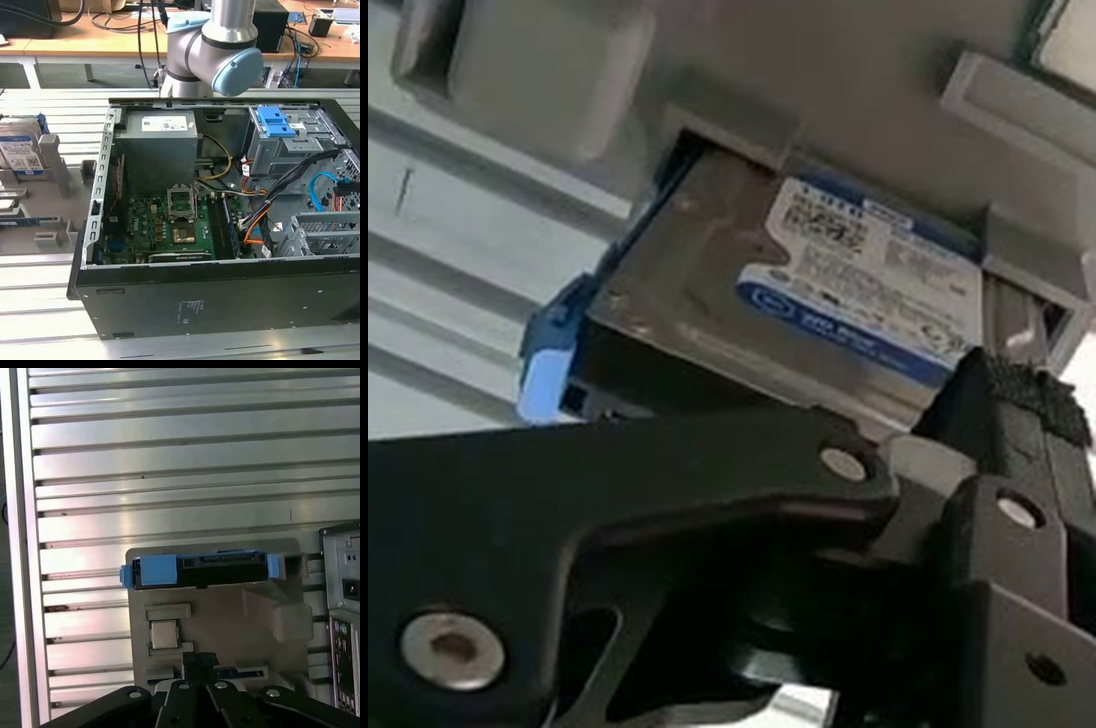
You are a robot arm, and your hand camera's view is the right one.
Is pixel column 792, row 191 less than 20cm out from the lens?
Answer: Nope.
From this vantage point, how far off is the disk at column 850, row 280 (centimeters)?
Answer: 28.3cm.
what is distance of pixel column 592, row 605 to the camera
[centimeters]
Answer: 9.4cm.
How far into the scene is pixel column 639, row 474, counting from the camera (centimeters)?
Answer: 9.9cm.
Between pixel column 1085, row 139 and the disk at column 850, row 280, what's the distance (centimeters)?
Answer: 9.6cm.
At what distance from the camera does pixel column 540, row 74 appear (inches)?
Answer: 8.5in.
